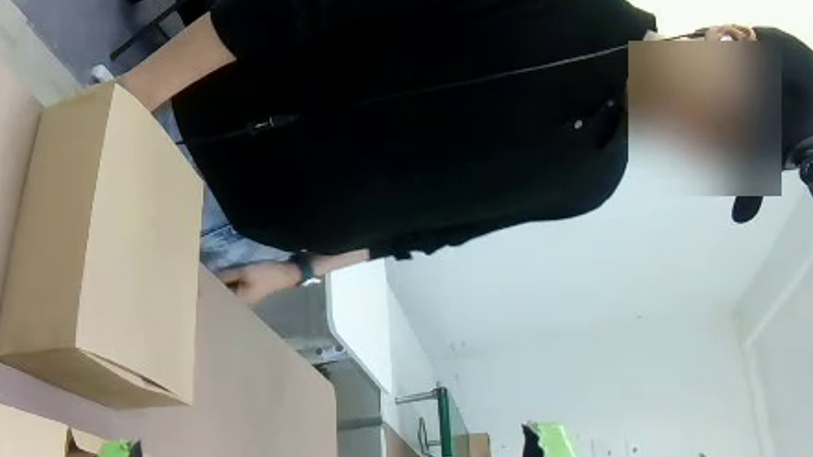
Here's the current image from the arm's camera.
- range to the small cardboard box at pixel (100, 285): 489 millimetres.
